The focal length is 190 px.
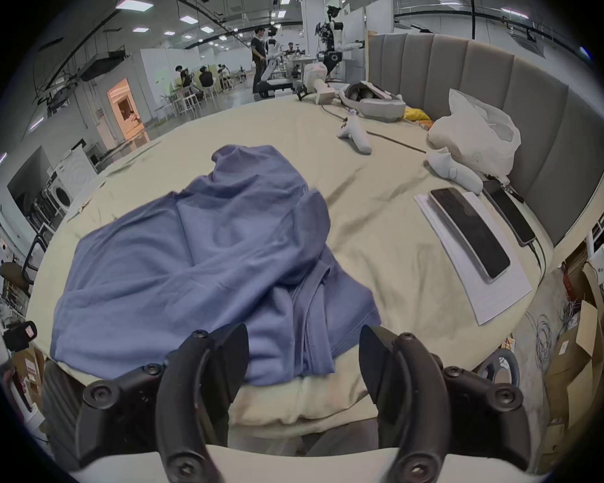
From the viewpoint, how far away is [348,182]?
292mm

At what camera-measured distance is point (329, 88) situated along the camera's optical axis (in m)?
0.594

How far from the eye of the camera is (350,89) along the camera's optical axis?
1.795 ft

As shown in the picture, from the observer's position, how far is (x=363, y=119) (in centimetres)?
47.9

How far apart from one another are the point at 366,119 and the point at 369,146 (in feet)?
0.758

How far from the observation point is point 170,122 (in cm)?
358.5

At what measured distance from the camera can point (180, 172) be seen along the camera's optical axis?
0.384m

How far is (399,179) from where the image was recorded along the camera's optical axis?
29.2 cm

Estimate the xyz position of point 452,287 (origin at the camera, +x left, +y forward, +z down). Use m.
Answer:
(-0.177, 0.173, 0.054)

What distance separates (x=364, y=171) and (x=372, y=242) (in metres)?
0.155

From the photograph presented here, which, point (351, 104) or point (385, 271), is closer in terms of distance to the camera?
point (385, 271)

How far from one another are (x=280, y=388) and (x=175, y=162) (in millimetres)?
573

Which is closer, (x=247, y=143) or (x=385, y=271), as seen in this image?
(x=385, y=271)

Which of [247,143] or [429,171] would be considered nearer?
[429,171]

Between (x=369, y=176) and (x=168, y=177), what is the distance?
0.458 meters

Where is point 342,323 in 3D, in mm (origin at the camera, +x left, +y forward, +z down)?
(-35, 154, 72)

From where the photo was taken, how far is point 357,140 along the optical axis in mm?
356

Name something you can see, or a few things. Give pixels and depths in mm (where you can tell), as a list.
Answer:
- blue short-sleeved shirt [200, 253]
- grey headboard [541, 125]
- white plastic bag [474, 139]
- pale green bed sheet [377, 229]: 231 mm
